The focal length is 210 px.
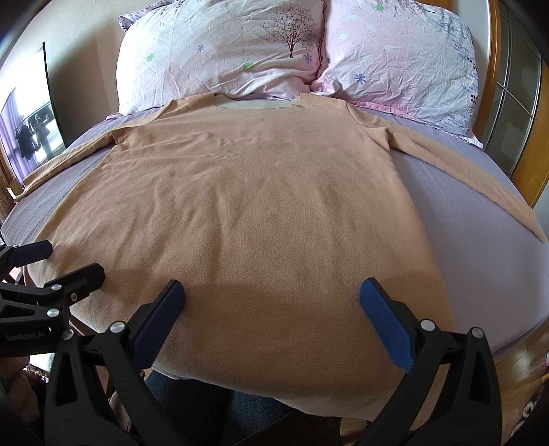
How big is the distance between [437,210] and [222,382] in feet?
0.745

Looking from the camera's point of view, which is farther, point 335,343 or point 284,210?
point 284,210

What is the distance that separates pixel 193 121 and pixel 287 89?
208mm

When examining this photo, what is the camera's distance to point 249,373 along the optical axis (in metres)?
0.083

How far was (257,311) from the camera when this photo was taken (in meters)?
0.105

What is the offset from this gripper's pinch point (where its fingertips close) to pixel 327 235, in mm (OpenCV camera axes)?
(35, -29, 11)

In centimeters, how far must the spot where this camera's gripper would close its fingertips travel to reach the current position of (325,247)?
3.9

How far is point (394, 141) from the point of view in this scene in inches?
9.35

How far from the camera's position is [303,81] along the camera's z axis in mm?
378

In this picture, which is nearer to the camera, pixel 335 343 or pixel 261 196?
pixel 335 343

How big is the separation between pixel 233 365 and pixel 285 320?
0.036 meters

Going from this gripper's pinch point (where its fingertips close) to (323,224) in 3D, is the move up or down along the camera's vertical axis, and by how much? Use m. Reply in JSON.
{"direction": "up", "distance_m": 0.036}

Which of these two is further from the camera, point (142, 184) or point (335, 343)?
point (142, 184)

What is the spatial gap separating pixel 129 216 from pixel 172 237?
0.184ft

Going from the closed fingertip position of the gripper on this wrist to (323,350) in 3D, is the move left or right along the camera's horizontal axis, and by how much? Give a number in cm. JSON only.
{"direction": "right", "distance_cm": 2.4}

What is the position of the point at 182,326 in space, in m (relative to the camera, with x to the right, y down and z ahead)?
(-0.049, 0.055, 0.097)

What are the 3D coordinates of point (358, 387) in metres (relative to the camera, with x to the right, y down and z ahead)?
(0.043, 0.081, 0.075)

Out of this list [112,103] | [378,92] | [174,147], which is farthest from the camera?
[112,103]

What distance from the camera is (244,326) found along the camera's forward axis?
9.9 cm

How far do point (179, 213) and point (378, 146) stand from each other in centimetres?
23.1

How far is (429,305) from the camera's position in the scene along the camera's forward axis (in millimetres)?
98

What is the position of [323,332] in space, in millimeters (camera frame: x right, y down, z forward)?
(26, 56, 97)

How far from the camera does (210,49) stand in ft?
0.993

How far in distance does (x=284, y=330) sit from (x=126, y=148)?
32.3 cm

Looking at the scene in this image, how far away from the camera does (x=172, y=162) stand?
0.680 ft

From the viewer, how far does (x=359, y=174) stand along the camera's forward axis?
0.190m

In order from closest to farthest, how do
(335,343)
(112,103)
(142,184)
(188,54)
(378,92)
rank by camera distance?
(335,343) → (142,184) → (188,54) → (378,92) → (112,103)
